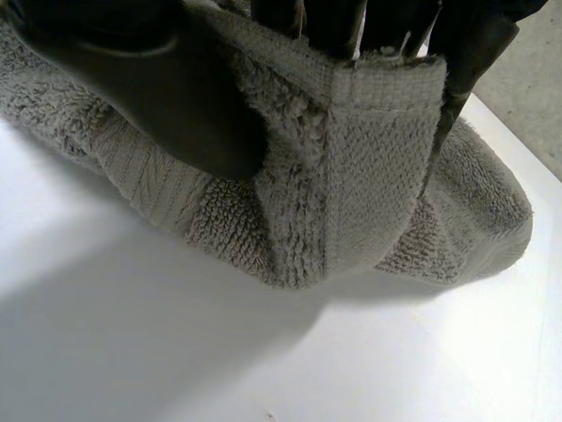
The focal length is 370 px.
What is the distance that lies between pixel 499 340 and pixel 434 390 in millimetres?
80

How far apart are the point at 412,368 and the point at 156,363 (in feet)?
0.45

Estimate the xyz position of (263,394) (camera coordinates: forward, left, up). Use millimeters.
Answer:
(153, 7, -76)

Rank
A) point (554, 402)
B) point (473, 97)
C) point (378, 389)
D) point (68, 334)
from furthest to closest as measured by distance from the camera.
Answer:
1. point (473, 97)
2. point (554, 402)
3. point (378, 389)
4. point (68, 334)

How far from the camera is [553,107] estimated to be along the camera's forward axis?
571mm

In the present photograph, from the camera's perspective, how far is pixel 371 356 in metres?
0.19

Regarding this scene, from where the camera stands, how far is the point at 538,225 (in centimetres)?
40.5

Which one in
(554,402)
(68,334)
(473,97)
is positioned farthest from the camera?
(473,97)

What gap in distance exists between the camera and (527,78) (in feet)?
1.89

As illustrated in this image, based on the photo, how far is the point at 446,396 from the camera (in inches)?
8.01

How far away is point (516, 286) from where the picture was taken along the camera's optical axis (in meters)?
0.29

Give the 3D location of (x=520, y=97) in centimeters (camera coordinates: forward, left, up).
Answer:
(59.1, -38.6, 18.3)

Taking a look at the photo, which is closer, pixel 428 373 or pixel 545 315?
pixel 428 373

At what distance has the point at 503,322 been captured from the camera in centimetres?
25.9

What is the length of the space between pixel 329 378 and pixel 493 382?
0.411ft

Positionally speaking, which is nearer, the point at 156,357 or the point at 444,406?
the point at 156,357

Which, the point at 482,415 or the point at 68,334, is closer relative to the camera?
the point at 68,334

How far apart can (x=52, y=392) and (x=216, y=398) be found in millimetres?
56

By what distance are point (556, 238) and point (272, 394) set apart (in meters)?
0.41

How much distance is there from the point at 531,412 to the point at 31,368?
27.4 centimetres

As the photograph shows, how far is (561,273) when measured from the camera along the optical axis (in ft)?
1.18

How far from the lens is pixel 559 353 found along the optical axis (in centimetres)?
27.5

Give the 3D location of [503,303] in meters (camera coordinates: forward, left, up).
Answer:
(0.269, -0.163, -0.068)
